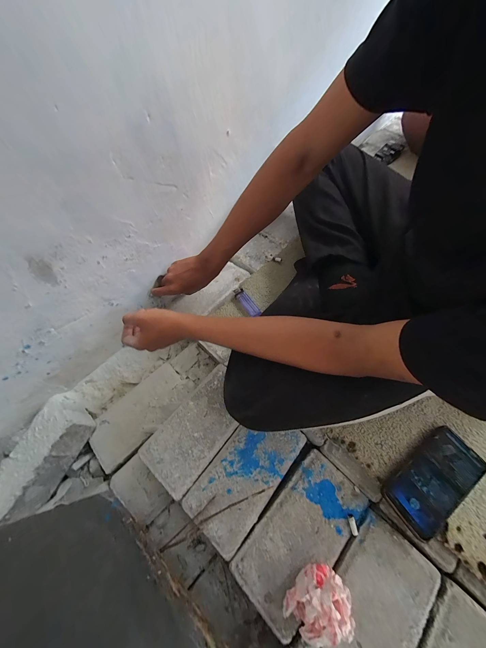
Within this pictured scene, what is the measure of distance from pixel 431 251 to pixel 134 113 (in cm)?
45.6

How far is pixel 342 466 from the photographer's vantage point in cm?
37.7

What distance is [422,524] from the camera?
32.0 centimetres

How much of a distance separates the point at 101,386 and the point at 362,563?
0.57 m

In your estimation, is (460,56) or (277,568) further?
(277,568)

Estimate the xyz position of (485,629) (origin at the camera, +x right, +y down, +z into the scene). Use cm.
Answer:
(32.0, 40.2, 30.1)

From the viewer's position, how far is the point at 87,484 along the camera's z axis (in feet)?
1.48

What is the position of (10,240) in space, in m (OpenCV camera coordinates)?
(-0.293, -0.105, 0.288)

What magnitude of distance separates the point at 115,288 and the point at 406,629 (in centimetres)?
66.1

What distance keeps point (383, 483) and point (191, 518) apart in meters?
0.30

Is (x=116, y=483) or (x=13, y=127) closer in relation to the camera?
(x=13, y=127)

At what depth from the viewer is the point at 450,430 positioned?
1.264ft

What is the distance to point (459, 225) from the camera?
315 millimetres

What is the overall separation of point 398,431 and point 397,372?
20.8 centimetres

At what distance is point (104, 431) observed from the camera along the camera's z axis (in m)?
0.47

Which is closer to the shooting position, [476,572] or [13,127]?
[13,127]

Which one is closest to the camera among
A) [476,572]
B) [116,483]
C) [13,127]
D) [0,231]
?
[13,127]

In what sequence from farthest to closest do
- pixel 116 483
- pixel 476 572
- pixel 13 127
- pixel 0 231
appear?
pixel 116 483
pixel 476 572
pixel 0 231
pixel 13 127

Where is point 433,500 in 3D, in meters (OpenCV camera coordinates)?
(0.277, 0.258, 0.333)

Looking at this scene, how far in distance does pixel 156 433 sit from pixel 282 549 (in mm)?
258

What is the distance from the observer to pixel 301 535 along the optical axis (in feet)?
1.11

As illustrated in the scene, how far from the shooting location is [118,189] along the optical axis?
0.34 meters

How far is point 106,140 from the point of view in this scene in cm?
29.3
